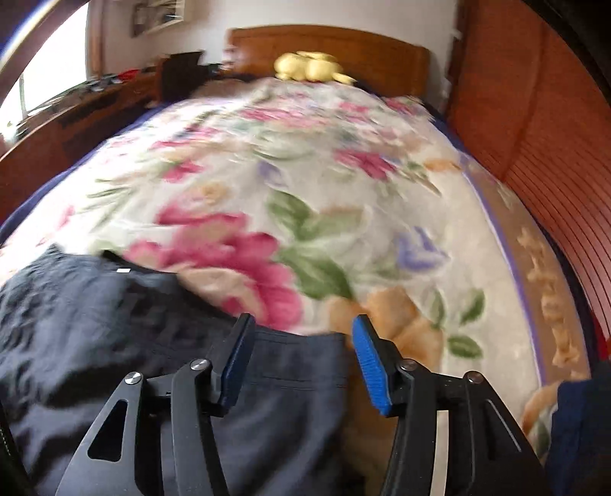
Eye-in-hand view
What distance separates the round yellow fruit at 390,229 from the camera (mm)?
not visible
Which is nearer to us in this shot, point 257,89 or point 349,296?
point 349,296
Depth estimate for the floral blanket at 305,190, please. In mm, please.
389
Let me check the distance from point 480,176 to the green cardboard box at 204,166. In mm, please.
not in frame
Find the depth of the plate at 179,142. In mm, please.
can't see any plate
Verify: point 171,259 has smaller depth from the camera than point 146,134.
yes
